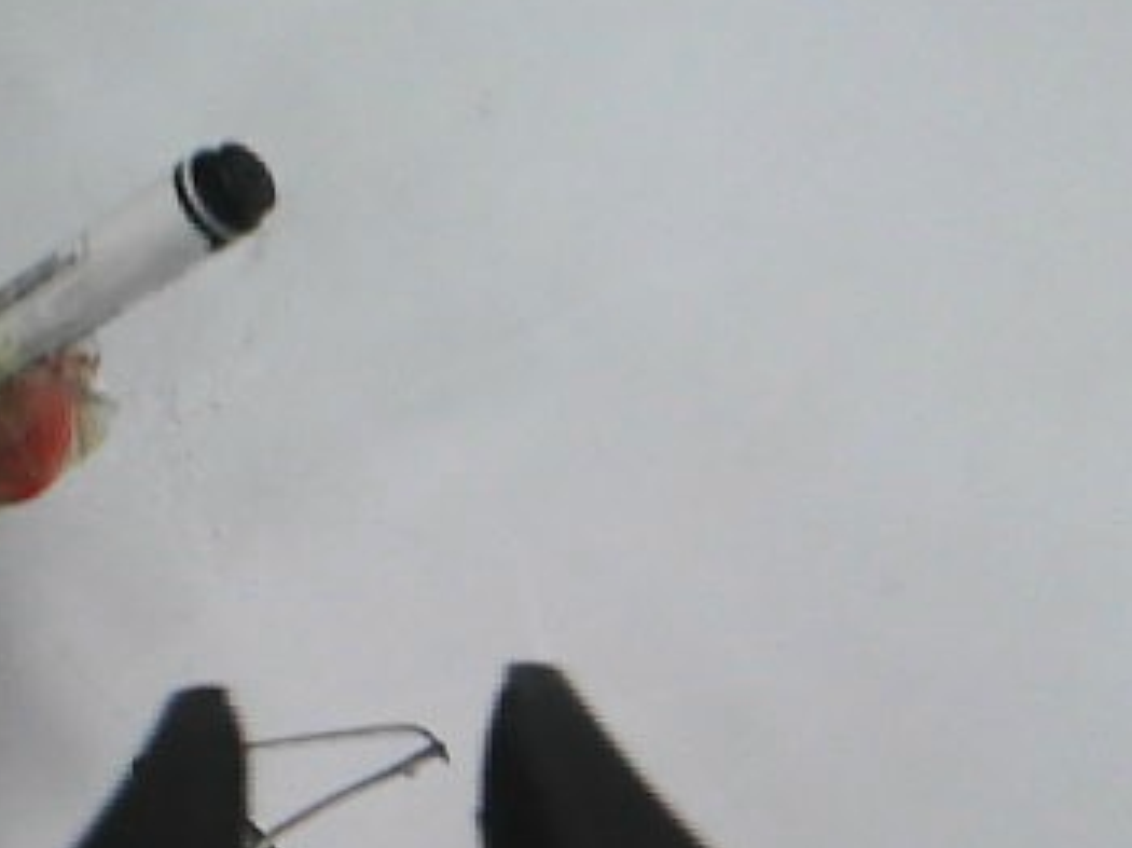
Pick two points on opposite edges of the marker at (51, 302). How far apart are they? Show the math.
Real size ≈ 1.4 cm
Edges: (30, 270), (76, 340)
Apparent size = √((76 − 30)² + (340 − 270)²) = 84 px
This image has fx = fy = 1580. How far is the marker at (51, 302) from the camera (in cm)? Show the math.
Distance from the camera = focal length × real size ÷ apparent size = 1580 × 1.4 ÷ 84 = 26.3 cm
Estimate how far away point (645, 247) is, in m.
0.393
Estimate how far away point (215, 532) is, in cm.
40.4
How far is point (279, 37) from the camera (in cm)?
47.2
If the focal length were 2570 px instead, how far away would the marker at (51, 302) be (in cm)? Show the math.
Distance from the camera = focal length × real size ÷ apparent size = 2570 × 1.4 ÷ 84 = 42.8 cm
